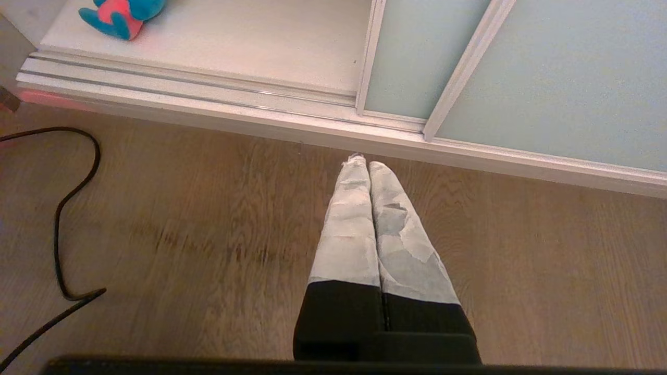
Input: Give the depth of the wood floor at pixel 208,235 relative to the camera. (in cm) Number only.
Output: 67.1
Input: From the camera's point of view, which is nearer: the spot at pixel 528,348 or the bottom shelf at pixel 235,41?
Output: spot at pixel 528,348
Input: Is the sliding wardrobe door at pixel 547,78 nearer than 90 cm to the camera or not?
Output: yes
Input: Give me the range from the camera to the spot at pixel 317,165. (in cm) Number only.
Output: 73.9
